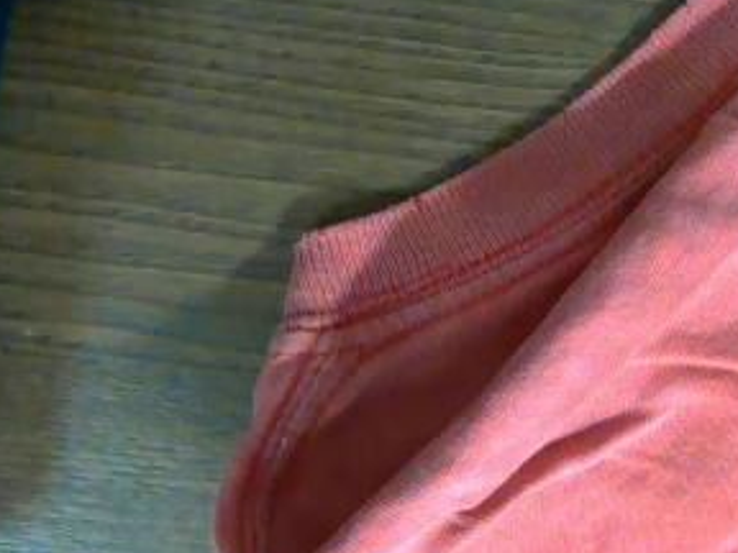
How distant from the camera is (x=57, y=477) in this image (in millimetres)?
167

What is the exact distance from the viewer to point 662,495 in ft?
0.52

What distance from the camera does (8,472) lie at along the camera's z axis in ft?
0.55

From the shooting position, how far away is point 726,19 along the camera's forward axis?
14.3 centimetres

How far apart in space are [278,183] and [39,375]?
0.06m

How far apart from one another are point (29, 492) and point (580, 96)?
0.13 meters

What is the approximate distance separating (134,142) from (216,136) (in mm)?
14

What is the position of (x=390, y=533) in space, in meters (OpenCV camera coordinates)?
(0.004, 0.048, 0.155)

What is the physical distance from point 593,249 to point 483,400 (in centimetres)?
3.5

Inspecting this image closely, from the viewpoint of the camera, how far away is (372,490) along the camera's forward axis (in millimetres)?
161

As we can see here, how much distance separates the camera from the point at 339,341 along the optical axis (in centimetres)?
15.8

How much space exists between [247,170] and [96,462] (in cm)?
6.2

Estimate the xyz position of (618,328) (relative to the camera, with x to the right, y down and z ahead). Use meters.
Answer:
(0.047, 0.010, 0.152)

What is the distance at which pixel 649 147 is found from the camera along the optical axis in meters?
0.15

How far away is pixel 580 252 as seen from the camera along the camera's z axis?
152 mm

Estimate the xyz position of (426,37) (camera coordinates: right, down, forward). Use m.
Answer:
(0.011, -0.042, 0.149)

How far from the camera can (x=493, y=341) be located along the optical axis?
0.15 meters

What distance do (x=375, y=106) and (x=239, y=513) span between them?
8.0 cm
